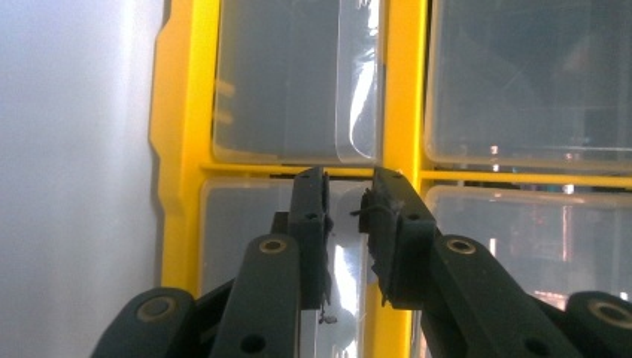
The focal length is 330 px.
**Is the spot at pixel (x=125, y=242) more in the foreground than the spot at pixel (x=18, y=313)?
Options: No | Yes**
No

**Which is the more faraway one, the spot at pixel (x=181, y=151) or the spot at pixel (x=61, y=166)?
Options: the spot at pixel (x=181, y=151) | the spot at pixel (x=61, y=166)**
the spot at pixel (x=181, y=151)

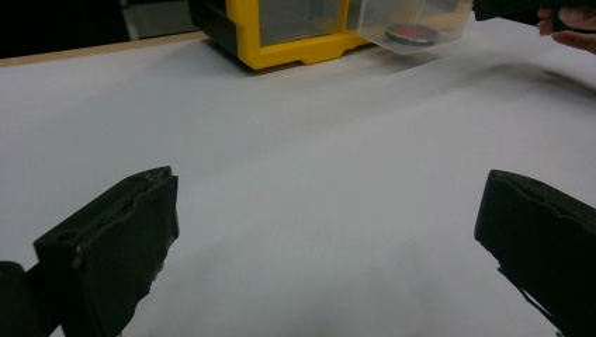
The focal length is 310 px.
**Is the spot at pixel (x=422, y=235) more in the foreground than the spot at pixel (x=408, y=322)?
Options: No | Yes**
No

**Which is the more faraway one, the spot at pixel (x=572, y=268) or the spot at pixel (x=449, y=230)?
Options: the spot at pixel (x=572, y=268) | the spot at pixel (x=449, y=230)**
the spot at pixel (x=449, y=230)

